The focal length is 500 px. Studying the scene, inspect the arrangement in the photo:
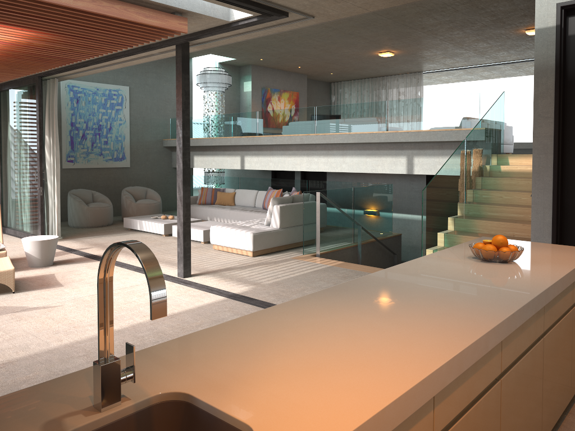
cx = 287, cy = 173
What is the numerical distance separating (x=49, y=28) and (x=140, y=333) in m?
3.02

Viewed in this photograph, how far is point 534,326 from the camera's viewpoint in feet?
7.65

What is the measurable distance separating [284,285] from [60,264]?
11.3ft

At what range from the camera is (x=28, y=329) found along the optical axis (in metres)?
4.45

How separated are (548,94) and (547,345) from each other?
119 inches

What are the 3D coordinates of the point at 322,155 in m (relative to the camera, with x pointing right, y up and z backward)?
(0.71, 0.39, -10.21)

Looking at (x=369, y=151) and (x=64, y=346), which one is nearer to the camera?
(x=64, y=346)

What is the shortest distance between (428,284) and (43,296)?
15.1 feet

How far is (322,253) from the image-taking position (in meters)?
7.85

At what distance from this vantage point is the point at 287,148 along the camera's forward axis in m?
10.8

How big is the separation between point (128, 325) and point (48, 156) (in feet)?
18.6

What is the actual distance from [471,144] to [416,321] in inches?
223

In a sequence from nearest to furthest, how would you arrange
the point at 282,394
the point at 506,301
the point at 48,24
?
1. the point at 282,394
2. the point at 506,301
3. the point at 48,24

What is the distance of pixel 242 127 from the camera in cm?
1164

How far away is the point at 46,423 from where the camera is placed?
1.20 metres

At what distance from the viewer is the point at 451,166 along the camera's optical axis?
260 inches

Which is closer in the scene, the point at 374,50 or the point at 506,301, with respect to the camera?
the point at 506,301

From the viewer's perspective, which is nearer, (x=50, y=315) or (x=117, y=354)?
(x=117, y=354)

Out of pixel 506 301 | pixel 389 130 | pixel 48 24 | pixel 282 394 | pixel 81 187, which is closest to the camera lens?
pixel 282 394

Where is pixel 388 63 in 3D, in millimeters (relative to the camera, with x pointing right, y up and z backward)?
(3061, 3330, -14988)

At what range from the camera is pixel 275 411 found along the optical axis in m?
1.26

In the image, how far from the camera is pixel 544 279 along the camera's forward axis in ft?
8.45

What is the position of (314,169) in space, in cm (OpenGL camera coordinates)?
(57, 10, -1035)
